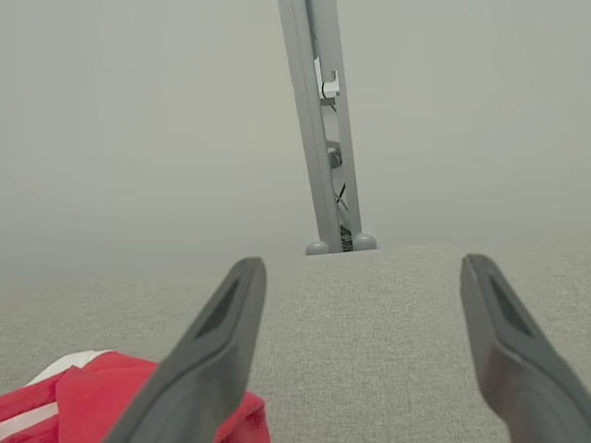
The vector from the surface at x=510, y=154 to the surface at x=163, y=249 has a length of 0.574 metres.
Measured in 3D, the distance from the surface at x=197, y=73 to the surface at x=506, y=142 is 0.460 metres.
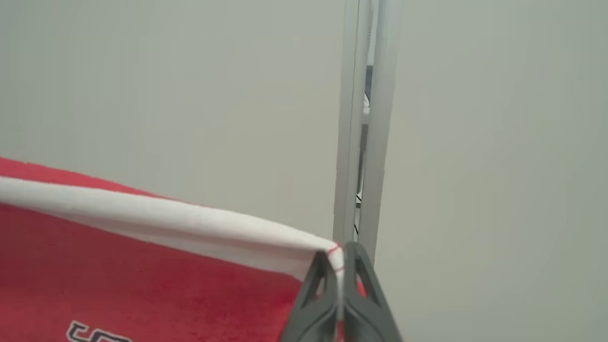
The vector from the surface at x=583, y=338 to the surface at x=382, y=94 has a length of 0.519 metres.
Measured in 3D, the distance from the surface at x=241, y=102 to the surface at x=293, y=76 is 0.097 metres.
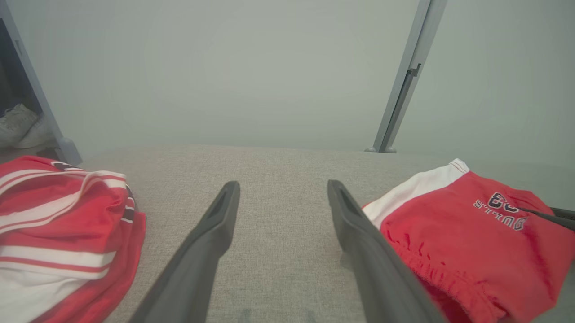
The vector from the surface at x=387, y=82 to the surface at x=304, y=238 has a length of 0.578 metres.
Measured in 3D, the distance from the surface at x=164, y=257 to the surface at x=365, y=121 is 0.650 metres.
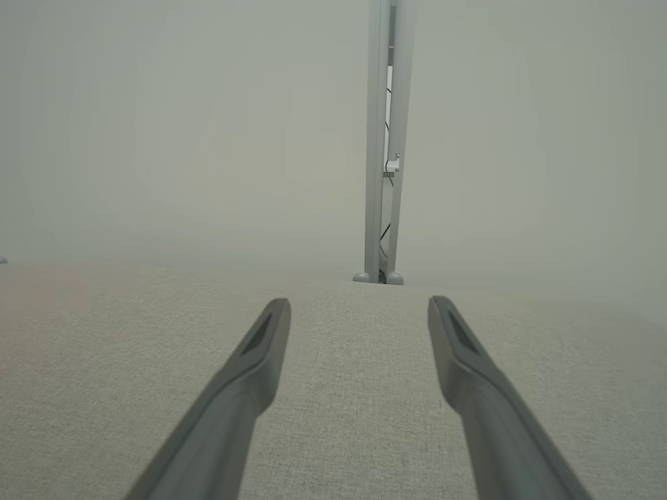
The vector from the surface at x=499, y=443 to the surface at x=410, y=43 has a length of 0.685 metres.
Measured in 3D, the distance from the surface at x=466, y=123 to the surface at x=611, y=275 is 0.452 metres.
